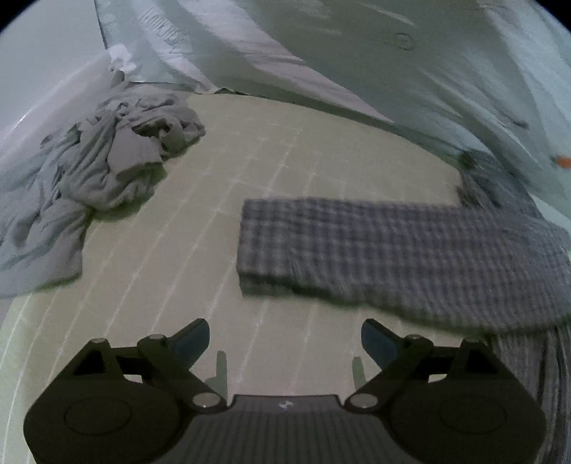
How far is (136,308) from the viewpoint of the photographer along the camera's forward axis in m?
0.187

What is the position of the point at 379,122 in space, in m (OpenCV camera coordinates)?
(0.161, -0.219, 0.388)

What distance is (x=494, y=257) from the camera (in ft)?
0.737

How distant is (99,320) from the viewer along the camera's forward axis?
0.573 feet

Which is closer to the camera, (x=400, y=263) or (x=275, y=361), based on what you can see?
(x=275, y=361)

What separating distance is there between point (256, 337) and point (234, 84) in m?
0.429

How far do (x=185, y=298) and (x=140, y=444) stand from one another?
0.170 meters

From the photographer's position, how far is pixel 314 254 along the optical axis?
0.729 feet

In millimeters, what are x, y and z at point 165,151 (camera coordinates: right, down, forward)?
(-148, -125, 285)

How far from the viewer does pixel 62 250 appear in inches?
7.46

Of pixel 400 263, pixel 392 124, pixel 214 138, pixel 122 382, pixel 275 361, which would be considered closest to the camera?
pixel 122 382

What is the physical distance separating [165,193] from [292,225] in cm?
14.4

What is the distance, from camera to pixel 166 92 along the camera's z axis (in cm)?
40.8

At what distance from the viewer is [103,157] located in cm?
21.9

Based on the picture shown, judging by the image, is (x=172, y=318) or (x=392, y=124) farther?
(x=392, y=124)

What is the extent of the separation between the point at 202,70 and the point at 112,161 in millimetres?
297

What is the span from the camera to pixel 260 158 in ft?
1.007

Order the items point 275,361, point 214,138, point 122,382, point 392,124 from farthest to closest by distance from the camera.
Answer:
point 392,124, point 214,138, point 275,361, point 122,382

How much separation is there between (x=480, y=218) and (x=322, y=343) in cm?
24.2

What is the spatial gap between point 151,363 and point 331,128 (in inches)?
15.44

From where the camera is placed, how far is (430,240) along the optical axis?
24.4 cm

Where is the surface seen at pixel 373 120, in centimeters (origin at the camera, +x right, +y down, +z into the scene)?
(15.0, -22.3, 38.7)

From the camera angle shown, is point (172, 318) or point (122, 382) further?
point (172, 318)
